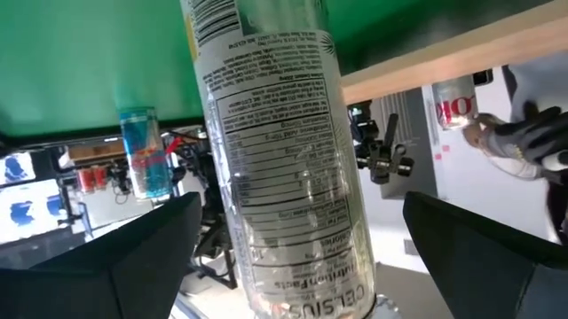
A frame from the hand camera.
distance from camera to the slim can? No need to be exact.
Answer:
0.10 m
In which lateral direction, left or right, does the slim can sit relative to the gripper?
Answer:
Left
